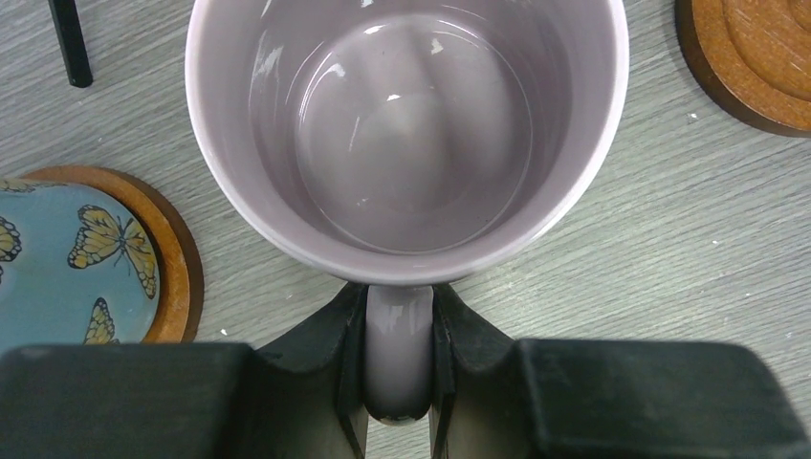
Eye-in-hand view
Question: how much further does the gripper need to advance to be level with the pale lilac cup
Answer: 6.0 cm

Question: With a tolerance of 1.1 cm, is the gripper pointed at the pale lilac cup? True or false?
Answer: False

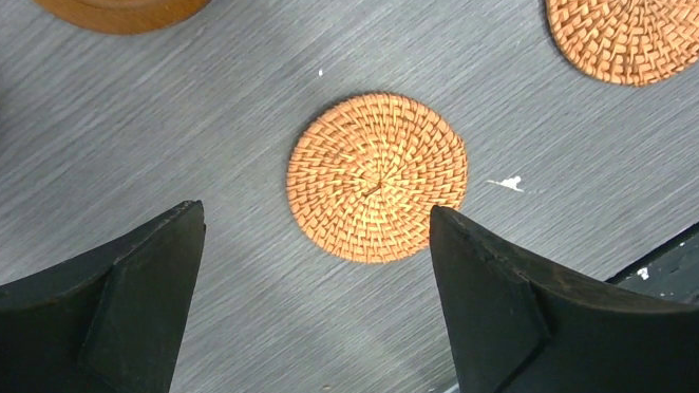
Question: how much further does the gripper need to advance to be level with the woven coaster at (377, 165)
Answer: 7.3 cm

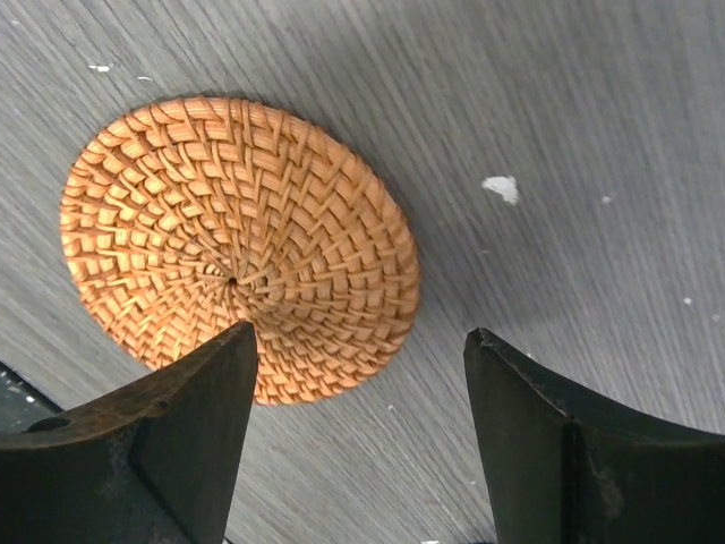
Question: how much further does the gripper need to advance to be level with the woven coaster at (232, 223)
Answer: 1.8 cm

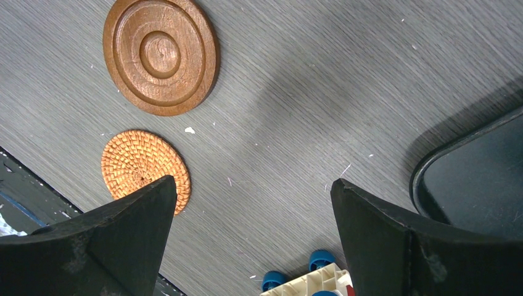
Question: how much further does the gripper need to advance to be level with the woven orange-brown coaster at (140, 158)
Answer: 9.4 cm

